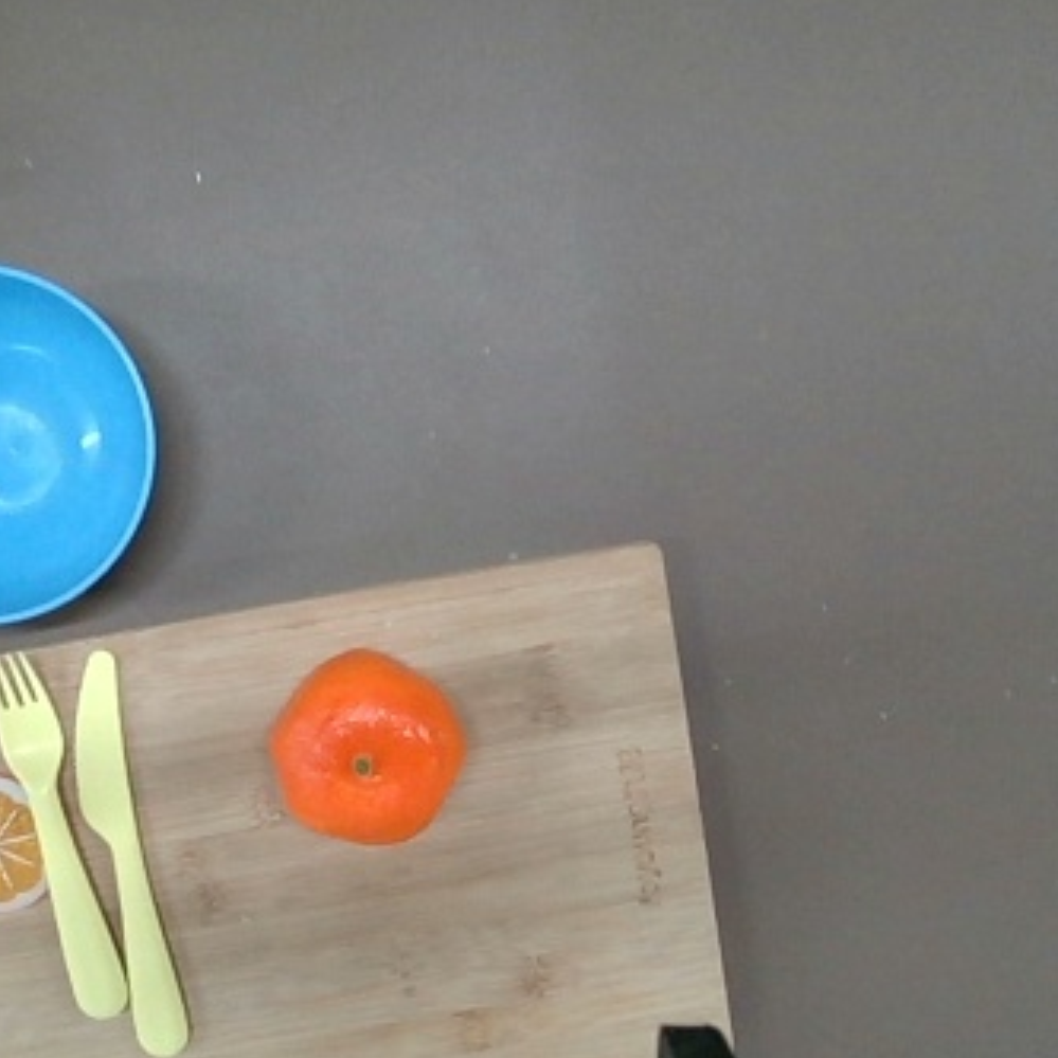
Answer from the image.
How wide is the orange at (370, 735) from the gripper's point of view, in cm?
roughly 7 centimetres
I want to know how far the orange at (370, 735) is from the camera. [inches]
roughly 18 inches
